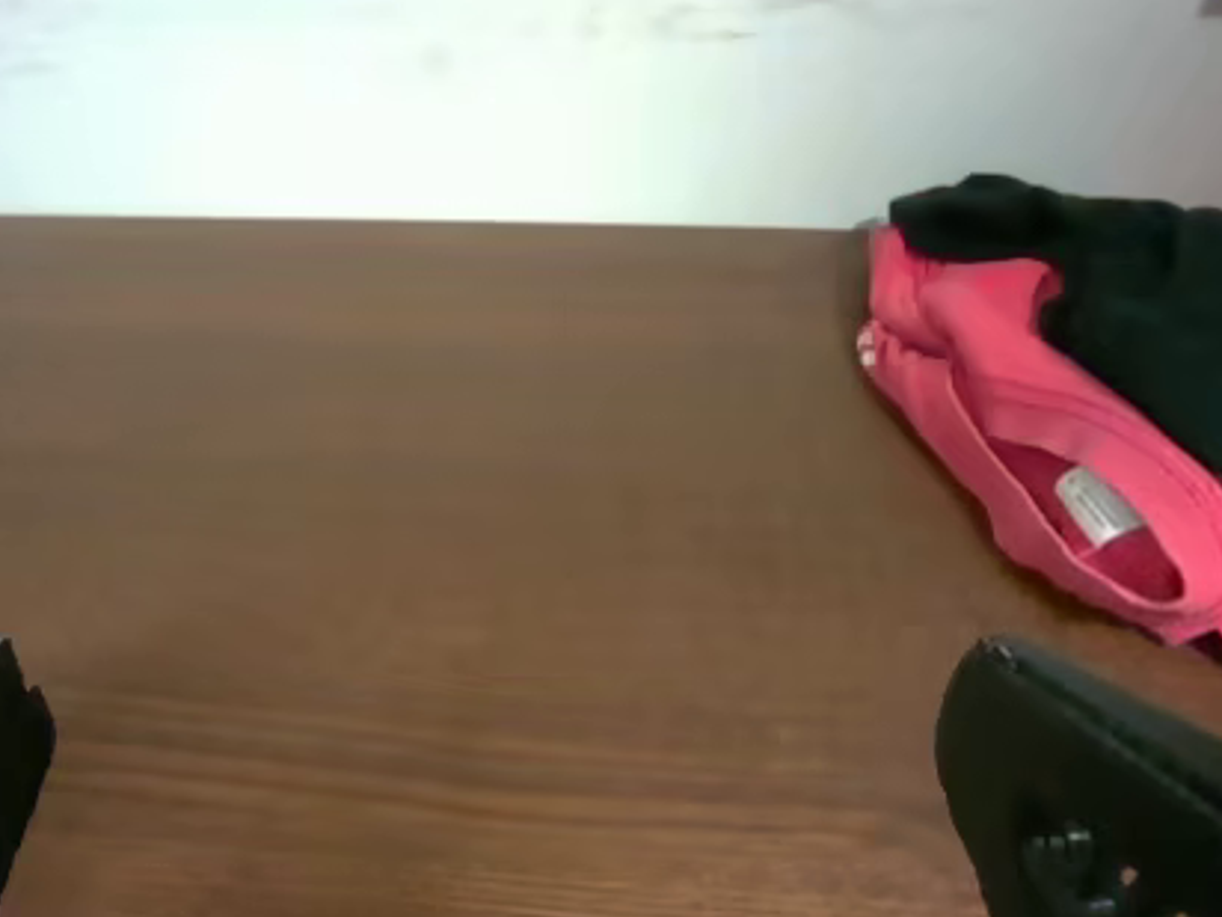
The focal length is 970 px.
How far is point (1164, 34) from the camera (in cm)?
52.5
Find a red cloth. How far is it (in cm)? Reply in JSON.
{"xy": [1018, 419], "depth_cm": 36.8}
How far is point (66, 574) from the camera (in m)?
0.356
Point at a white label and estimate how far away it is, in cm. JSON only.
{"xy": [1104, 517], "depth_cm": 32.2}
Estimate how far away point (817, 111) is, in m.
0.562
